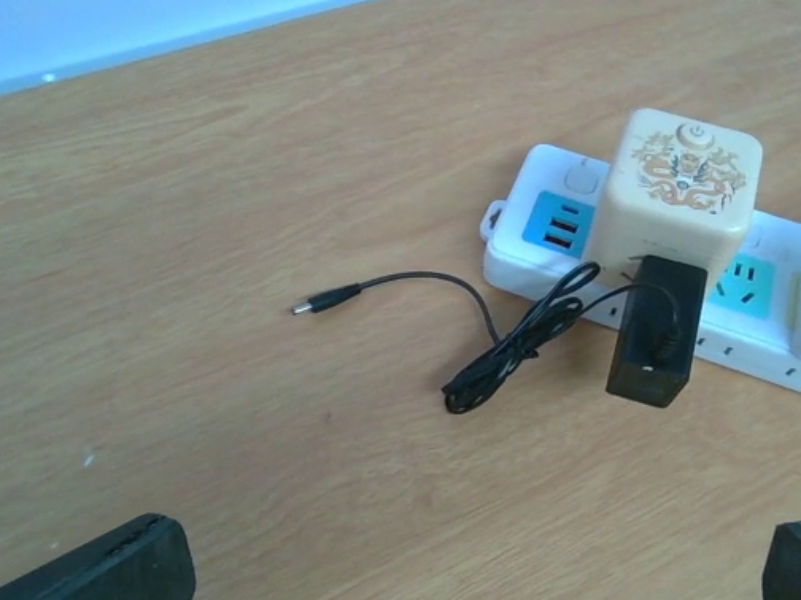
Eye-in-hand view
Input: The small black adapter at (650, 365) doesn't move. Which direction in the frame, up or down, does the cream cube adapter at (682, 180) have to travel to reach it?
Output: Down
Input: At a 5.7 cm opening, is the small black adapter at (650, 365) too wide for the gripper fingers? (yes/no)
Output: No
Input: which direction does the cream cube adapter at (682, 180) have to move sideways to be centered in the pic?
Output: Left
